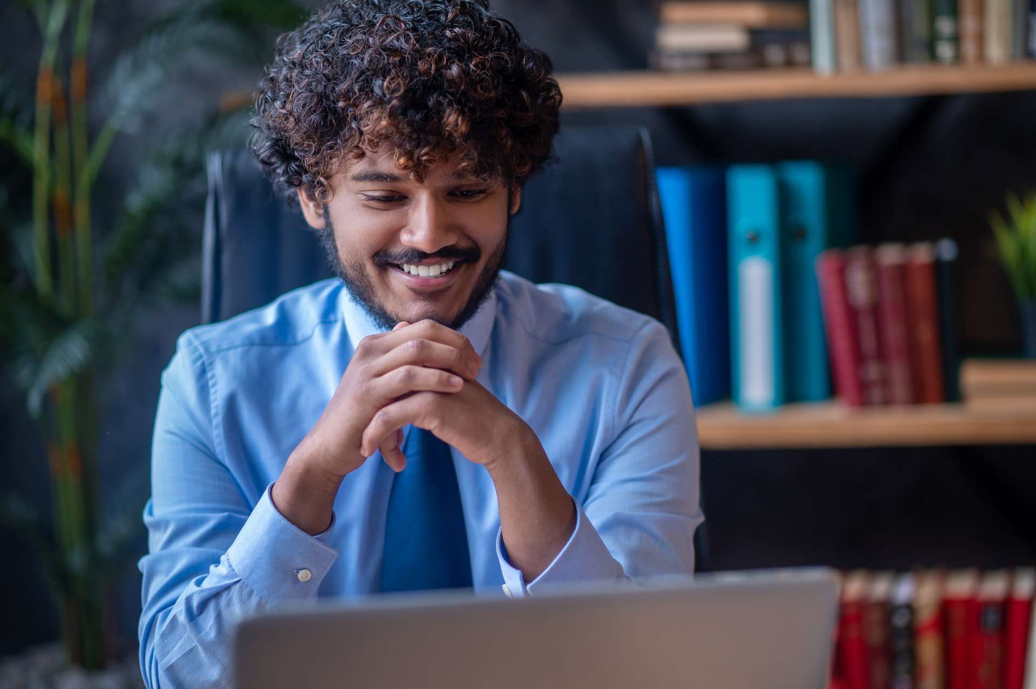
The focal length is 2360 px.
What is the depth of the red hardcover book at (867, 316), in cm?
309.6
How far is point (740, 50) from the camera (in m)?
3.146
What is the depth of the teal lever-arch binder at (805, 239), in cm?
312.3
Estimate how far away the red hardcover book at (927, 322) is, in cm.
309.3
